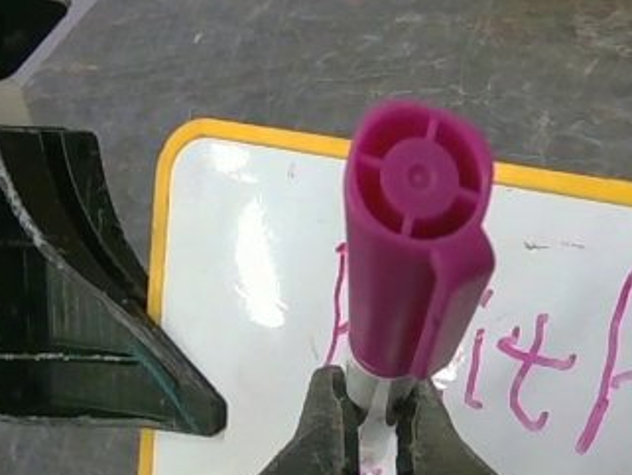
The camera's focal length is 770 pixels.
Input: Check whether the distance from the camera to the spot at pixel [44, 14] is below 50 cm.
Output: Yep.
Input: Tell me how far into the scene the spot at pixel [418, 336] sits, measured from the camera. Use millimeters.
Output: 84 mm.
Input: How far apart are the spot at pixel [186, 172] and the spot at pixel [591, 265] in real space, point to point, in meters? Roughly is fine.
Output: 0.14 m.
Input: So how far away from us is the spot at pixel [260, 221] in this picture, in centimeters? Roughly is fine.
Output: 25 cm.
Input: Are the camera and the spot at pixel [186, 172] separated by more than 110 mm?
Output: Yep.
